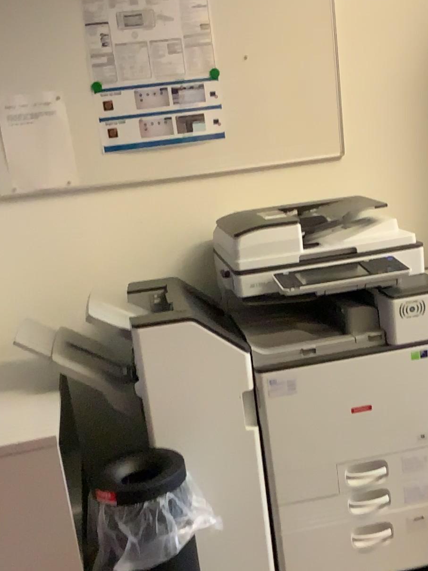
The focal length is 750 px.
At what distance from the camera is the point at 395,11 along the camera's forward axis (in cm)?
265

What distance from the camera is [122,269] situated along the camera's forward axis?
264 centimetres

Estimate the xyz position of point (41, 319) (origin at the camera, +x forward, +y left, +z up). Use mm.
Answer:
(2618, 591, -118)

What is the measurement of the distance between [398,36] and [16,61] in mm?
1296

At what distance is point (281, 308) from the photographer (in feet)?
7.80

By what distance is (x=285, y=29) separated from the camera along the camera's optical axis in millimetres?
2578

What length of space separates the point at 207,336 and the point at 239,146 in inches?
33.7

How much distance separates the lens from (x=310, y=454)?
2.12 meters

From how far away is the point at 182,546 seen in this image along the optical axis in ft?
6.37

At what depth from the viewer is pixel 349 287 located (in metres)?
2.15

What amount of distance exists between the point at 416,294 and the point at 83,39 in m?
1.32

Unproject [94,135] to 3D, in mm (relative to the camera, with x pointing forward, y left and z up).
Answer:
(2531, 391, 490)

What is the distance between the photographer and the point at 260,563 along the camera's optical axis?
2192 mm

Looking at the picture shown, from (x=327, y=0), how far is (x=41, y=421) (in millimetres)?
1683

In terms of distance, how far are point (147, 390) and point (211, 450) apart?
259 millimetres

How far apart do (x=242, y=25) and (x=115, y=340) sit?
1146mm

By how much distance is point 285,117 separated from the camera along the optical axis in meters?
2.63

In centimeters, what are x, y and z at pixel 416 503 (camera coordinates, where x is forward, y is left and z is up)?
(222, -61, -66)
